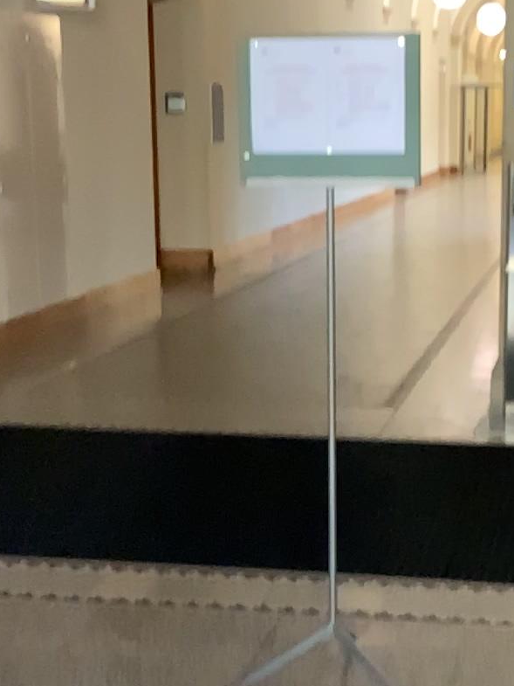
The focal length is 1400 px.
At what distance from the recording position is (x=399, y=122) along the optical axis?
3.75 m

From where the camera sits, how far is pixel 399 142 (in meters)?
3.75

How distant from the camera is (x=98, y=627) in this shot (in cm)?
439

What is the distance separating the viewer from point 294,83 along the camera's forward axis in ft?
12.4

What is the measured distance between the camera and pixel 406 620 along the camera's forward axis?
14.5 ft

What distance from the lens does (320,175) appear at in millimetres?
3821

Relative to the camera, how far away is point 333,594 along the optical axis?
15.1 feet
